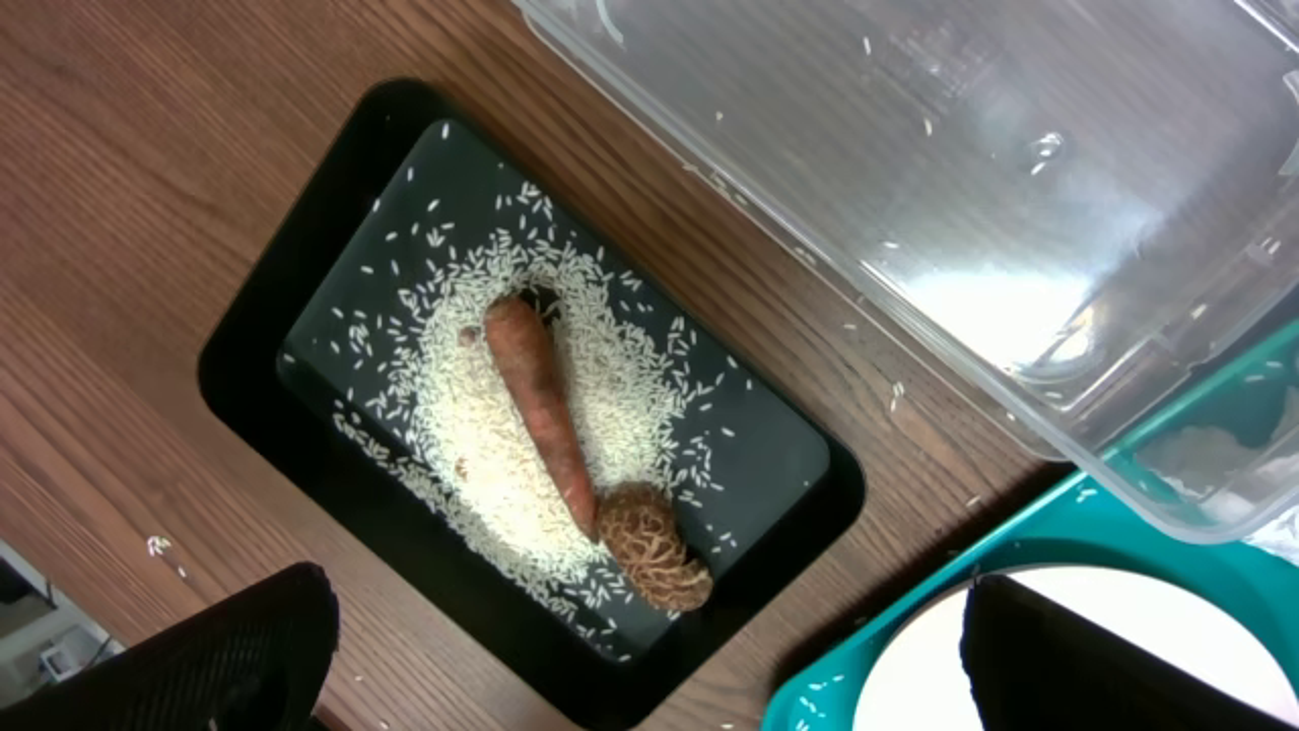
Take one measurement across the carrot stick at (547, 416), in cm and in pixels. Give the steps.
Actual span ≈ 12.4 cm
Opposite edges: (502, 299), (595, 540)
Span in the image = √((595 - 502)² + (540 - 299)²) = 258 px
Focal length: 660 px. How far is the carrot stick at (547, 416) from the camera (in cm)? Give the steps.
Depth = focal length · actual span / span in the image = 660 · 12.4 / 258 = 31.7 cm
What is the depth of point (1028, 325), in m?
0.28
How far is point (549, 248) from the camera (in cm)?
30.9
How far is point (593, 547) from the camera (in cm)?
33.3
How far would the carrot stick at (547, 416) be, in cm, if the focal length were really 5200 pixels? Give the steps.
Depth = focal length · actual span / span in the image = 5200 · 12.4 / 258 = 249.9 cm
